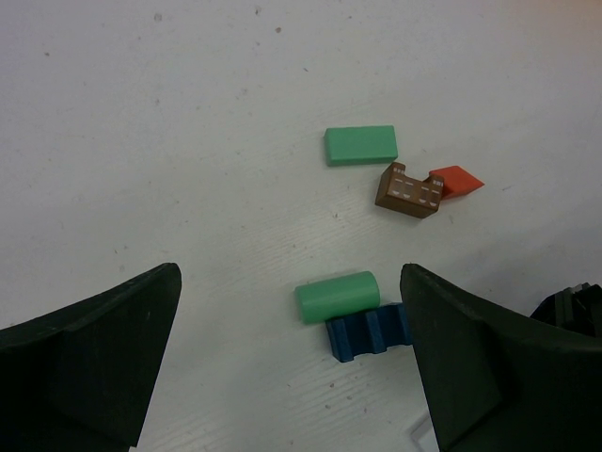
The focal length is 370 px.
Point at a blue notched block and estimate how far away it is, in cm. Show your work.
Position in the image: (369, 331)
Edges: (364, 311), (374, 353)
Size in the image = √((374 - 364)² + (353 - 311)²) = 43 px
Actual size ≈ 3.1 cm
Distance from the camera = focal length × actual size / size in the image = 370 × 3.1 / 43 = 26.7 cm
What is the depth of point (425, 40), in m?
0.35
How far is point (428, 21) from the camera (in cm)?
35.9
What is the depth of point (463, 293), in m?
0.11
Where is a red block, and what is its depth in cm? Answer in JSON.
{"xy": [461, 183], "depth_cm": 30.4}
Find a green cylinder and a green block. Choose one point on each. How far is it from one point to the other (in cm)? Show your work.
Green cylinder: at (350, 294), depth ≈ 26.9 cm
Green block: at (369, 145), depth ≈ 30.9 cm
Gap in the image plane ≈ 12.0 cm
Depth gap = 30.9 - 26.9 = 4.0 cm
Distance = √(gap in the image plane² + depth gap²) = √(12.0² + 4.0²) = 12.6 cm
